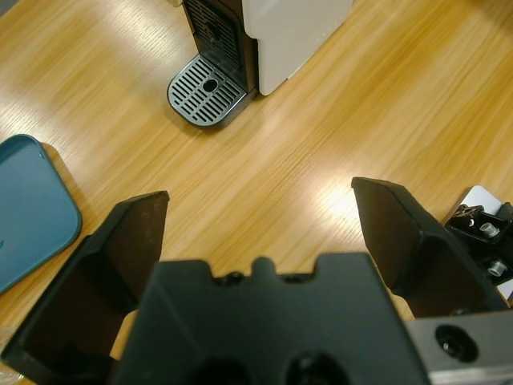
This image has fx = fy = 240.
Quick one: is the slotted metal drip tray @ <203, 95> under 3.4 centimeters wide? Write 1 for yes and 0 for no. 0
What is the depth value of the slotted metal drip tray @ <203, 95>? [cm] About 29 centimeters
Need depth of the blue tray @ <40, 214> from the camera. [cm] About 30 centimeters
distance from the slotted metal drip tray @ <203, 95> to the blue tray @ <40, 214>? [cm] About 25 centimeters
